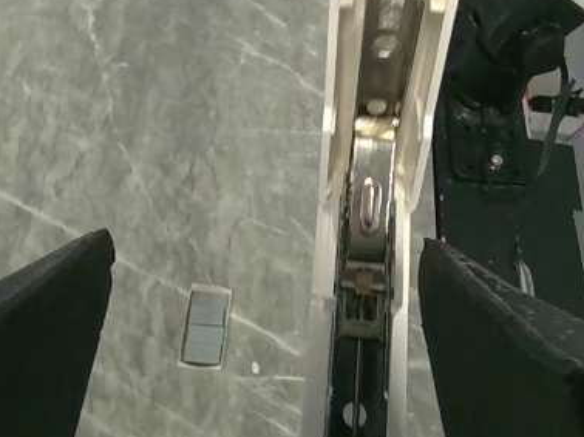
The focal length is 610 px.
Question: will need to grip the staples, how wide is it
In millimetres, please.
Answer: 30 millimeters

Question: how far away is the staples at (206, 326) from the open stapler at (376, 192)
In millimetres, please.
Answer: 297 millimeters

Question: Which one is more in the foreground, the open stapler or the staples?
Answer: the open stapler

